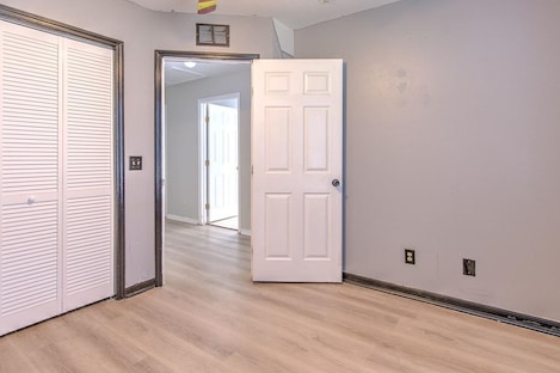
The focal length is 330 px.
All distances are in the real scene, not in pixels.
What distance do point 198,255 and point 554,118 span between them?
3.28 meters

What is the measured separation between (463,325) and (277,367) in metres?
1.32

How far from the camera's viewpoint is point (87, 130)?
2.28 metres

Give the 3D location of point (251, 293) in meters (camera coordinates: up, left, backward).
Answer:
(-0.87, 0.25, -2.71)

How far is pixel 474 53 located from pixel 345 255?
187 centimetres

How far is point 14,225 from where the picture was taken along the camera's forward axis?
76.6 inches

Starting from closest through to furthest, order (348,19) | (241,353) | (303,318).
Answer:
(241,353), (303,318), (348,19)

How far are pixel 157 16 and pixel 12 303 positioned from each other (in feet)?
7.61

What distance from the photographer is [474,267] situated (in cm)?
249

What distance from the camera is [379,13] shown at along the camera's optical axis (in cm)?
272

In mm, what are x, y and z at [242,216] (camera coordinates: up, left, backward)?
(-425, 547, -4688)

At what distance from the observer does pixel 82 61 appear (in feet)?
7.26

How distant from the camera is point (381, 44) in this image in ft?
8.98

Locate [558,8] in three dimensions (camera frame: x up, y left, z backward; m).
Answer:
(1.12, -1.73, -2.12)

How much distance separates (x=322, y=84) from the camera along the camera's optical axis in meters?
2.83

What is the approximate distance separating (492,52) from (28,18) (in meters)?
3.06

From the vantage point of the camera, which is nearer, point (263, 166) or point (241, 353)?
point (241, 353)

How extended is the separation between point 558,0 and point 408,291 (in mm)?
2206

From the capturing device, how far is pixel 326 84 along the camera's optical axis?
9.28ft

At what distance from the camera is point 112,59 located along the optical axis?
2387mm

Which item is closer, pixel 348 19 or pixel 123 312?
pixel 123 312

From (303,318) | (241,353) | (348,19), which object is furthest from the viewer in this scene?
(348,19)

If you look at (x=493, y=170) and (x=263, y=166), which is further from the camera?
(x=263, y=166)
